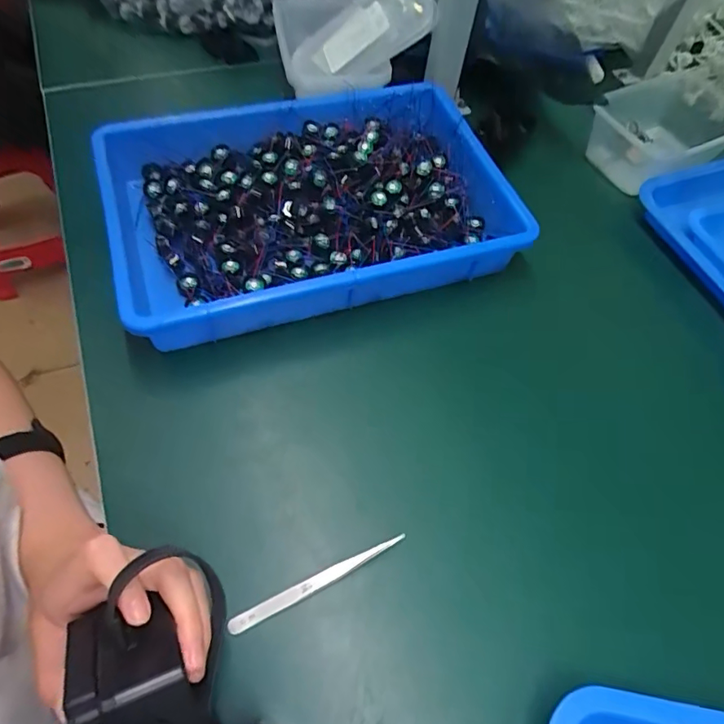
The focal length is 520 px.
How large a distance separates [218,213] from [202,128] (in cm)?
10.4

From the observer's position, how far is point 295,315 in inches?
17.80

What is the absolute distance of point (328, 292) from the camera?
0.432 meters

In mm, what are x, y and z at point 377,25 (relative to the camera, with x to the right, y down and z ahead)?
(17, -364, 560)

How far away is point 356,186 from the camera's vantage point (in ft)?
1.680

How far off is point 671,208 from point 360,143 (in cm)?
36.3

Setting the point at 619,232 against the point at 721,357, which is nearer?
the point at 721,357

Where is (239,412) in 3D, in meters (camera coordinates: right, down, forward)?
(-0.097, 0.040, 0.409)

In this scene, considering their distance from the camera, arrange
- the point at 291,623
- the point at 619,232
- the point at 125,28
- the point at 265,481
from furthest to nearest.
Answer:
the point at 125,28 > the point at 619,232 > the point at 265,481 > the point at 291,623

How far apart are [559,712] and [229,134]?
558mm

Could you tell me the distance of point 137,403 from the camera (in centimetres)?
42.0

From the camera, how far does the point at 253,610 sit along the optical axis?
34.8cm

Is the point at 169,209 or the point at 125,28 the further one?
the point at 125,28

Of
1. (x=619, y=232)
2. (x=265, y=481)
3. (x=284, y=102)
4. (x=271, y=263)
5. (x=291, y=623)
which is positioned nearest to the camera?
(x=291, y=623)

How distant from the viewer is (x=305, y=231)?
501 millimetres

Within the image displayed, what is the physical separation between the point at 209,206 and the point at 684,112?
0.639m

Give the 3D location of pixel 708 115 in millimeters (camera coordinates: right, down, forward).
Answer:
(464, -330, 693)

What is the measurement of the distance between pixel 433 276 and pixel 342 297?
0.293ft

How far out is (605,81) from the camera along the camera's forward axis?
67.5 centimetres

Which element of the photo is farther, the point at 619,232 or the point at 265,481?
the point at 619,232

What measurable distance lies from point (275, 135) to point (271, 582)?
43.1cm

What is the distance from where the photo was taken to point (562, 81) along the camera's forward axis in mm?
572

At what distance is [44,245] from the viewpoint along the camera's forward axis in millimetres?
1214
